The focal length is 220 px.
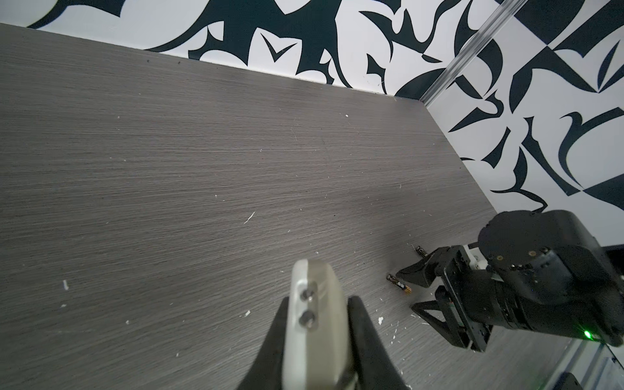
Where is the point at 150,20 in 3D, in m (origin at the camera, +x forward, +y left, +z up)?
(0.391, 0.306, 0.278)

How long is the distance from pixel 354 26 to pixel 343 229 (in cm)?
46.1

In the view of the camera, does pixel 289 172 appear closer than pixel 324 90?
Yes

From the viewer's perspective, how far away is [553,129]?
55.9 centimetres

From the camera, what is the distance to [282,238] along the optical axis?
32.7 centimetres

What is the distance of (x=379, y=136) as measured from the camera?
1.885ft

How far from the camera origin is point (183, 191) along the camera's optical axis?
30.3 centimetres

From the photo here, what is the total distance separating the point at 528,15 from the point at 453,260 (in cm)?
71.2

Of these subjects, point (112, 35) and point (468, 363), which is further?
point (112, 35)

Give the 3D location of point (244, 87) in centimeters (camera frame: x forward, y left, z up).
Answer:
(45.6, 15.7, 19.3)

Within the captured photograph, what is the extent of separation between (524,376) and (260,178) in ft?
1.833

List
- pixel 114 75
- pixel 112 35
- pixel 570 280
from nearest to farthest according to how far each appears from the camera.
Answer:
pixel 570 280
pixel 114 75
pixel 112 35

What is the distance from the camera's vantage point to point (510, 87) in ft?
2.066

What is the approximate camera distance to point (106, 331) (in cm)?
21.0

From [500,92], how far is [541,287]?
0.681 m

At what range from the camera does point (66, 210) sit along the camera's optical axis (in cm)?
24.2

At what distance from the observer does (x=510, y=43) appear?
0.621m

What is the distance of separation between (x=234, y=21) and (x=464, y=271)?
0.569m

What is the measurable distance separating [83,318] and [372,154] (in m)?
0.507

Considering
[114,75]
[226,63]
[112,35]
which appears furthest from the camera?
[226,63]

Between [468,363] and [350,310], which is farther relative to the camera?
[468,363]

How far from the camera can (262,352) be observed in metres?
0.063

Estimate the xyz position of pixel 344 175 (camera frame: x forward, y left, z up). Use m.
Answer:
(0.447, -0.050, 0.020)
